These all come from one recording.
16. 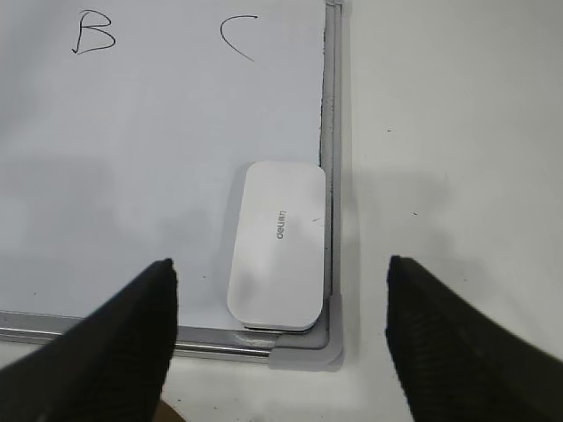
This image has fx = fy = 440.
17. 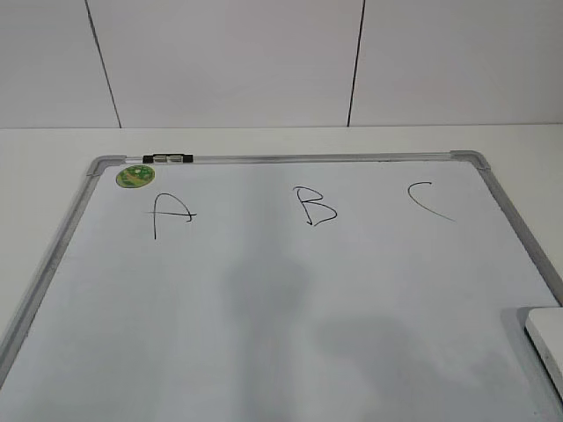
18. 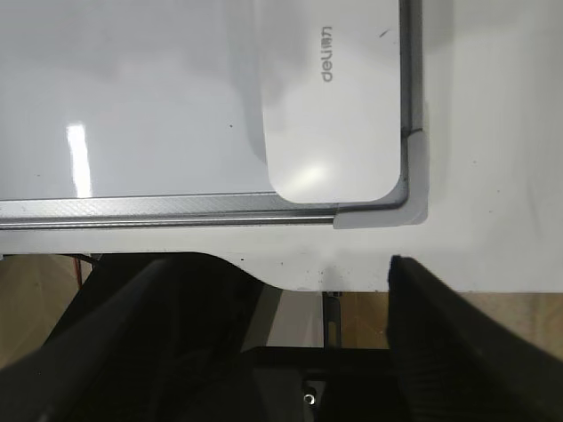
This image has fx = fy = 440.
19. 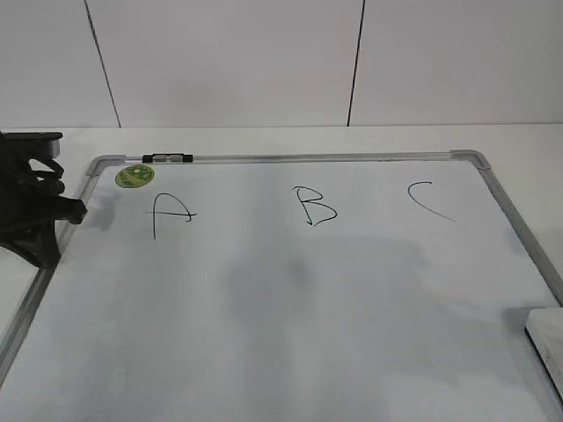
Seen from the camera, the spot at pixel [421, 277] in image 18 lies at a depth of 10.1 centimetres.
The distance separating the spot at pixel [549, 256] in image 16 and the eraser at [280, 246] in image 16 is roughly 21.8 centimetres.
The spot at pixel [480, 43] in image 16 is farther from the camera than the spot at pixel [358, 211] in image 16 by 12.6 centimetres.
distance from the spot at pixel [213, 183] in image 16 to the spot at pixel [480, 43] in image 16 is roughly 35.2 centimetres
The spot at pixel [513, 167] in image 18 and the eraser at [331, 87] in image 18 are 11.2 centimetres apart.
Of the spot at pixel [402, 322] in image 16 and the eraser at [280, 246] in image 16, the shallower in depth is the spot at pixel [402, 322] in image 16.
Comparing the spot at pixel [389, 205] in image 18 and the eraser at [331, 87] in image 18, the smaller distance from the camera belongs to the eraser at [331, 87] in image 18.
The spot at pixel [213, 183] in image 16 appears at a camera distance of 37.2 centimetres.
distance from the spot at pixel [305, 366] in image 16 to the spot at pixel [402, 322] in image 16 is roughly 19.8 centimetres
